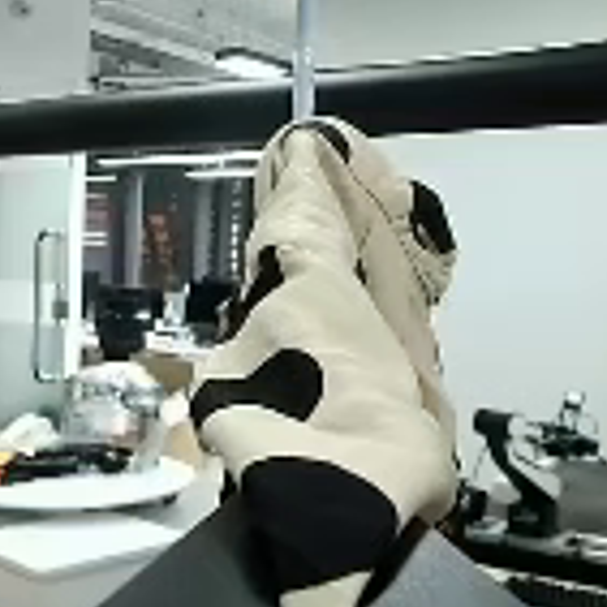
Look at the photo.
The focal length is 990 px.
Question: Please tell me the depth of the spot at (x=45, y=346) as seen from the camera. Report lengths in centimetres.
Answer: Maybe 611.9 cm.

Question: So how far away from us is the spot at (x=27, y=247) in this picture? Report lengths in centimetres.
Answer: About 623.6 cm.

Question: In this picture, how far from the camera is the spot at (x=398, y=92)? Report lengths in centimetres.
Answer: Depth: 45.4 cm.

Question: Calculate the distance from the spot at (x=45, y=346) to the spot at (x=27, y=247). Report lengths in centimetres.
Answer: About 64.2 cm.

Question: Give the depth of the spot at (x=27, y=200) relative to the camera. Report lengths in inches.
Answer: The spot at (x=27, y=200) sits about 246.8 in away.

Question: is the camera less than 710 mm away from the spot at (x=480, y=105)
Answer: yep

